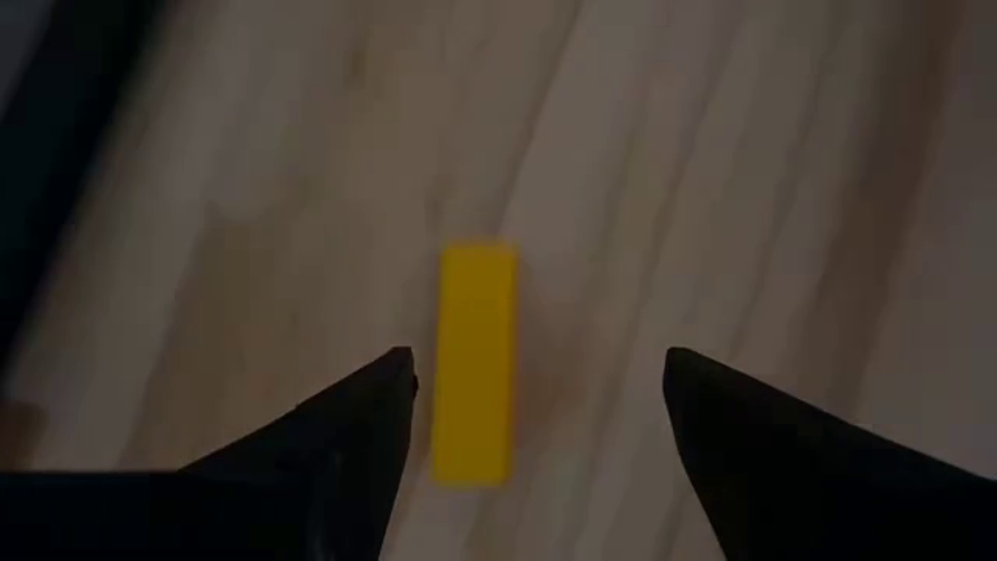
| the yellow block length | 7.6 cm |
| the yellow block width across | 2.5 cm |
